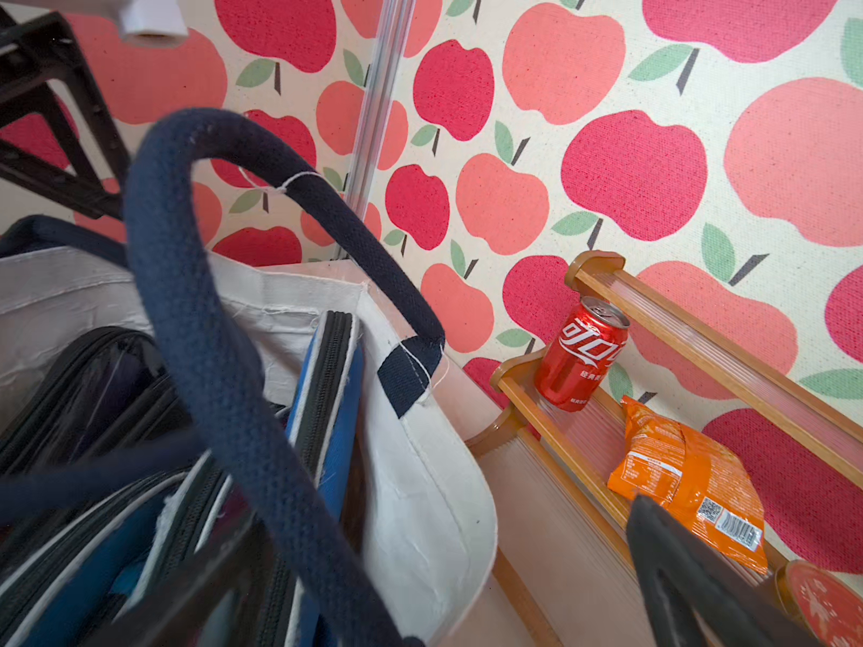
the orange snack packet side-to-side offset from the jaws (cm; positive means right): 21.3
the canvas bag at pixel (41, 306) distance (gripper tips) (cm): 27.7
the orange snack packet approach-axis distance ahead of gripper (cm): 18.1
